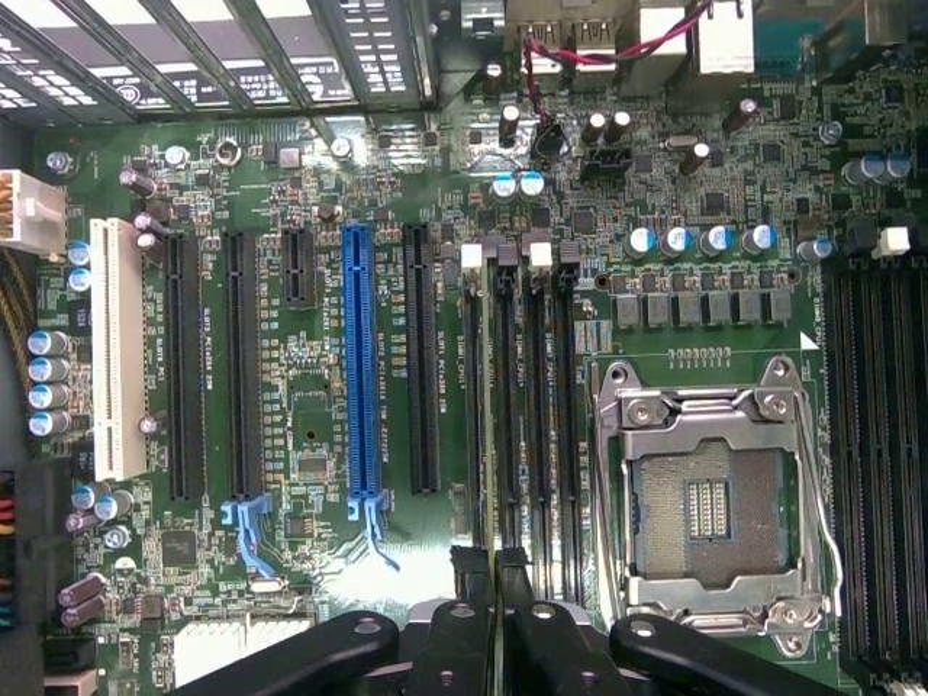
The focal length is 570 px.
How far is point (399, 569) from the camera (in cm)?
18.5
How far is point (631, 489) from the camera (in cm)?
19.2
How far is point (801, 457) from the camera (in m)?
0.192
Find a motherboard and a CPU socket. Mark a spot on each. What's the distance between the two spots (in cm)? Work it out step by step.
Motherboard: at (379, 347), depth ≈ 19.8 cm
CPU socket: at (722, 521), depth ≈ 19.2 cm
Difference across the image ≈ 13.1 cm
Depth difference = 19.8 - 19.2 = 0.6 cm
Straight-line distance = sqrt(difference across the image^2 + depth difference^2) = sqrt(13.1^2 + 0.6^2) = 13.1 cm
